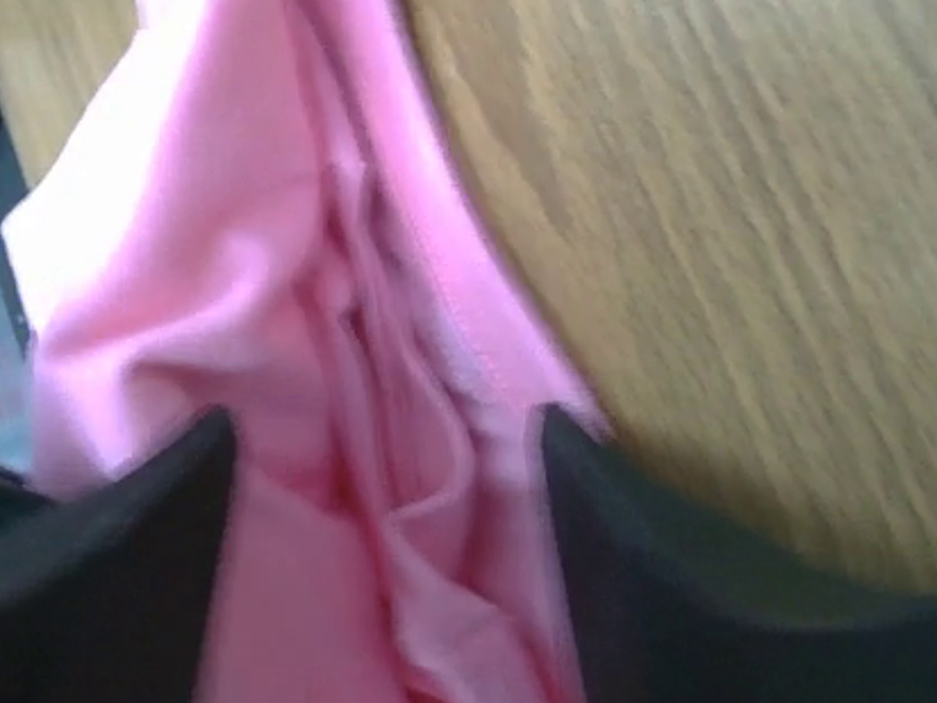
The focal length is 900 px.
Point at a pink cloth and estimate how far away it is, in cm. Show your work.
Location: (249, 240)
Edges: (37, 442), (497, 263)
Span in pixels = sqrt((497 - 37)**2 + (442 - 263)**2) = 494 px
Physical span ~ 8.1 cm
Depth = focal length * physical span / span in pixels = 900 * 8.1 / 494 = 14.8 cm
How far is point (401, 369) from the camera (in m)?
0.16
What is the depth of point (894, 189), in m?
0.10
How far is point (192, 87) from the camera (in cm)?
14.8
